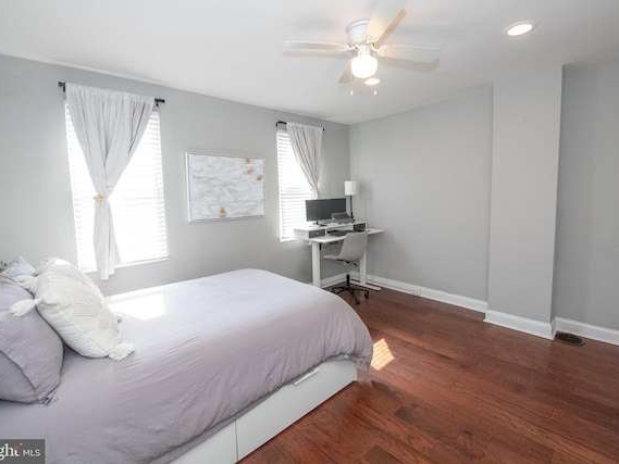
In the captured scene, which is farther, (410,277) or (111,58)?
(410,277)

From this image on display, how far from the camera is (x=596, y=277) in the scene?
2.79 meters

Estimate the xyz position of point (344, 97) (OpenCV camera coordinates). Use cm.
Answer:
(41, -155, 345)

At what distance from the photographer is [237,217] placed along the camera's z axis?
367 cm

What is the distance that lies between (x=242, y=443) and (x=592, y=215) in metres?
3.50

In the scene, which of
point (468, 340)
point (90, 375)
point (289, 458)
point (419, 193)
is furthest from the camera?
point (419, 193)

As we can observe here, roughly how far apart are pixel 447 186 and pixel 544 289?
60.9 inches

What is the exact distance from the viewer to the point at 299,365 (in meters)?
1.86

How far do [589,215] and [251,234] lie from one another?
140 inches

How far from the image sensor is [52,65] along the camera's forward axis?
2516 mm

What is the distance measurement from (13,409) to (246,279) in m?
1.68

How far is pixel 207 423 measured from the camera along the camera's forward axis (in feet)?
4.78

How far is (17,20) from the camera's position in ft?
6.29

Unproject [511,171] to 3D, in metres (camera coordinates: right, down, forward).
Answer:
(2.06, -0.62, 3.00)

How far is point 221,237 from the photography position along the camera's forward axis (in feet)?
11.7

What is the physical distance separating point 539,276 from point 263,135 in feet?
11.3

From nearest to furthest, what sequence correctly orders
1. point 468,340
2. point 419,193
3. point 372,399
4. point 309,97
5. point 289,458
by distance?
point 289,458
point 372,399
point 468,340
point 309,97
point 419,193

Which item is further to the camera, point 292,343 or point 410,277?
point 410,277

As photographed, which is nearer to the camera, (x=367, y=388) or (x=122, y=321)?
(x=122, y=321)

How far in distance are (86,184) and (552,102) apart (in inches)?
168

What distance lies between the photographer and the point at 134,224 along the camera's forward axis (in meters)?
2.97

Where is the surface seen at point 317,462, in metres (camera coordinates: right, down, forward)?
(0.04, 1.26, 1.64)

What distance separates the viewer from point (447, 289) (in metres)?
3.88
